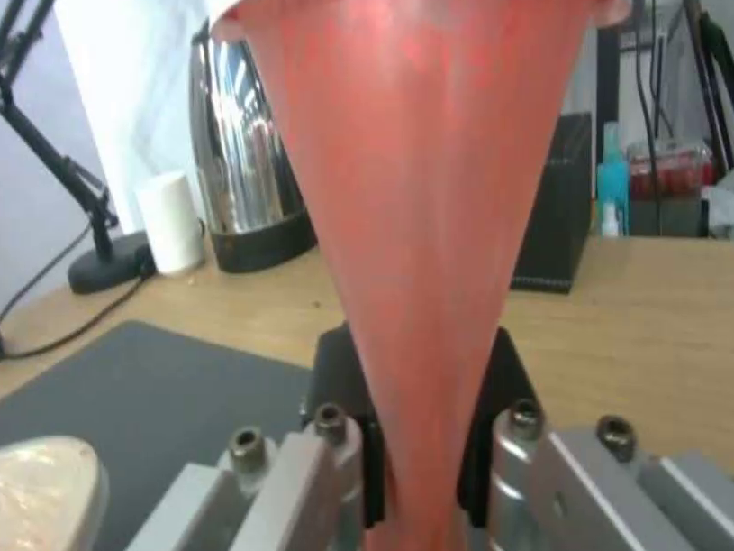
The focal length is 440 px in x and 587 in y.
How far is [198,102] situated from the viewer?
0.528 m

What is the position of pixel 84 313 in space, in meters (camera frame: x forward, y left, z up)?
(0.599, 0.383, -0.039)

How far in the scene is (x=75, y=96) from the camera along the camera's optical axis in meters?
0.971

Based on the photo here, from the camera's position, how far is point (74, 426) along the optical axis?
38.2 cm

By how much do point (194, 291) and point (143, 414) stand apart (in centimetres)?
21.3

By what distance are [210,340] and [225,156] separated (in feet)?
0.558

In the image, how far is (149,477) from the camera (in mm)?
307

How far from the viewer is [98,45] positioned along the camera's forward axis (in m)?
0.902

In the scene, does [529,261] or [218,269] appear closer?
[529,261]

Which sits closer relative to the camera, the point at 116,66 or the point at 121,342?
the point at 121,342

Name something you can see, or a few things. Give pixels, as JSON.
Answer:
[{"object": "red cup wall", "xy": [424, 256]}]

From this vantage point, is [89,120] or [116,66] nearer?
[116,66]

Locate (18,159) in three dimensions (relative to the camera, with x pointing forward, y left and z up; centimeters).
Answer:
(90.9, 71.3, 17.9)

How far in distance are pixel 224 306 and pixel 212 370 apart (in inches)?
4.64

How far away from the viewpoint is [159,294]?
591mm

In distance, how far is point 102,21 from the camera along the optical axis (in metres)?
0.867

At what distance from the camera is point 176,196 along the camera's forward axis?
589 millimetres

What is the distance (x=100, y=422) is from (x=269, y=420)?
162mm
